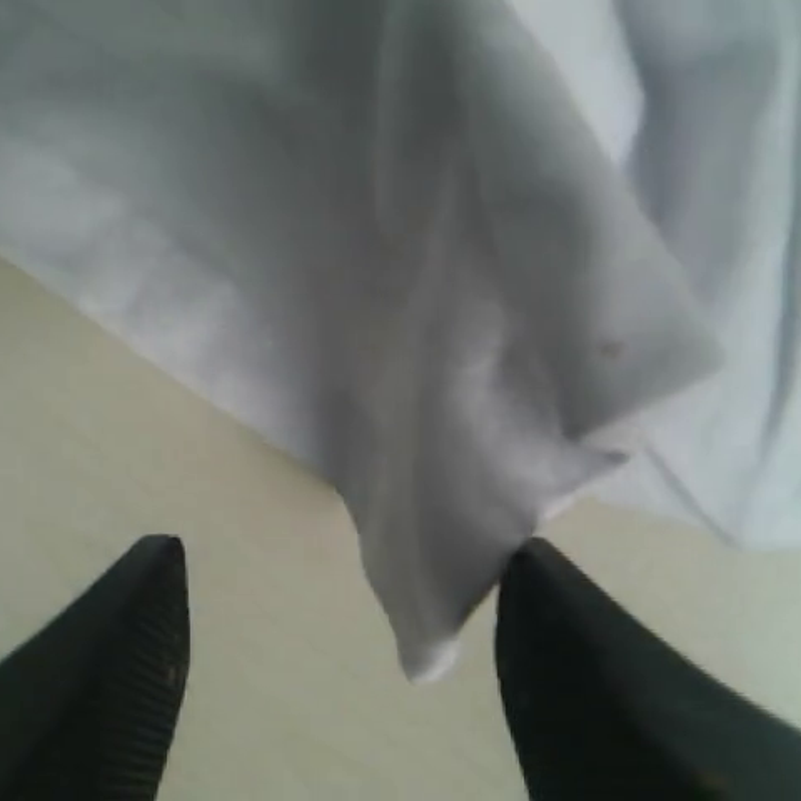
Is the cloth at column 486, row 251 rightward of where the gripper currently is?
Yep.
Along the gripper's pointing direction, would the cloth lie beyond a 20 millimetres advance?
Yep.
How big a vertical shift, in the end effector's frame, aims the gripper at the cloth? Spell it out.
Forty-two millimetres up.
